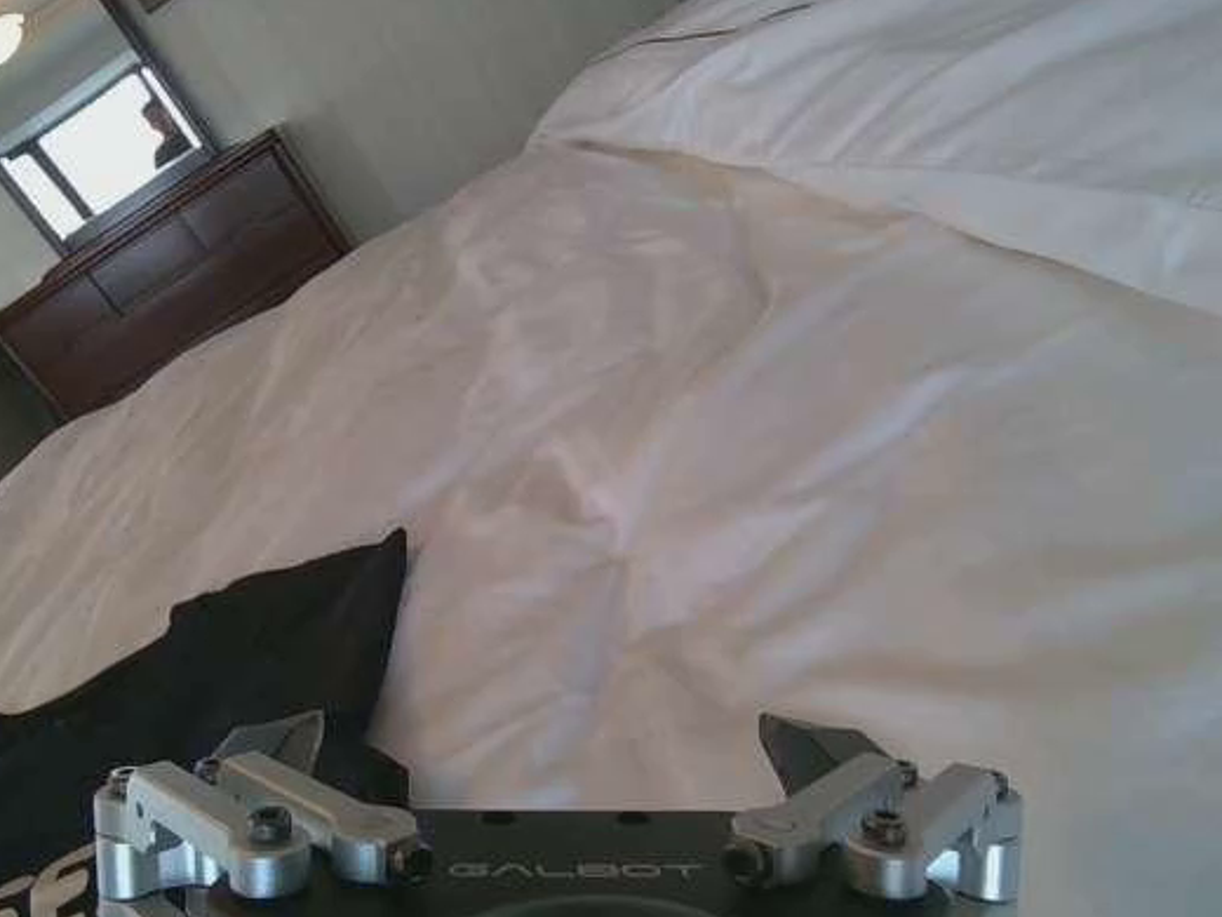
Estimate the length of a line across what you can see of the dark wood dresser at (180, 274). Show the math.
Physical size ≈ 114.5 cm
Edge pixels: (27, 377), (310, 188)
Size in the image = √((310 − 27)² + (377 − 188)²) = 340 px
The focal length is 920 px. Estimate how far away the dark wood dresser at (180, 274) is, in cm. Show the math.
Depth = focal length × physical size / size in the image = 920 × 114.5 / 340 = 309.8 cm
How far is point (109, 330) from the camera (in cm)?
304.7
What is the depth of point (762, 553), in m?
0.369
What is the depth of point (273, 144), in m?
2.888
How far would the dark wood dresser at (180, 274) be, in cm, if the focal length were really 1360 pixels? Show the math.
Depth = focal length × physical size / size in the image = 1360 × 114.5 / 340 = 458.0 cm
